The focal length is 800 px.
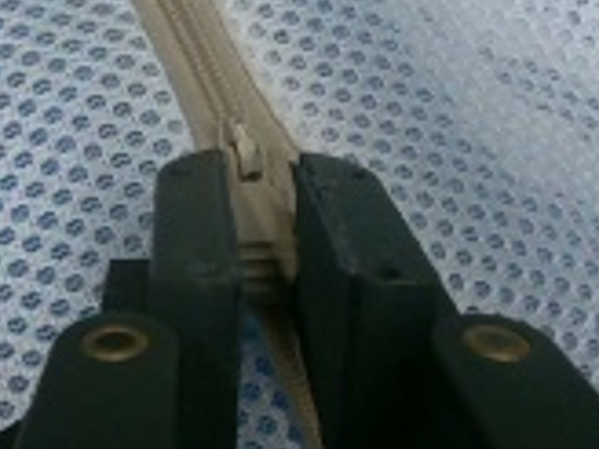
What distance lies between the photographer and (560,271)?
0.133 meters

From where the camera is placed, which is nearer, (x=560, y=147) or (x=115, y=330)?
(x=115, y=330)

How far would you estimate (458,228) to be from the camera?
11.7cm

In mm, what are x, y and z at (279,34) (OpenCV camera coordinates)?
(-3, -27, 113)

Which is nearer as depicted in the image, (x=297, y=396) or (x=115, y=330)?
(x=115, y=330)

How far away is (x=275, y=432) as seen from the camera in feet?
0.304

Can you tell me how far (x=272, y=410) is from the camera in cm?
9.3

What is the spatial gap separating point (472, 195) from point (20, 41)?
6.7 centimetres

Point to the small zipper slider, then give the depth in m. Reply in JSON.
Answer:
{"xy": [253, 162], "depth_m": 0.095}

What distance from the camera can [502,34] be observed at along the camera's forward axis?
14.7 centimetres

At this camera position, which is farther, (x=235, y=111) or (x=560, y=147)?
(x=560, y=147)

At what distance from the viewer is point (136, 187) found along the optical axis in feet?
0.311

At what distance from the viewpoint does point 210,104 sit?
99mm

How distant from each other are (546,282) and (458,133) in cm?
2.9

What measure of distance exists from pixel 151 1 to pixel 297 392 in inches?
2.22

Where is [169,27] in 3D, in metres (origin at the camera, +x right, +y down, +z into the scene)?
(-0.018, -0.027, 0.106)

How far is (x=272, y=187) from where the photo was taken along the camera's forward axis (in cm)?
9.5
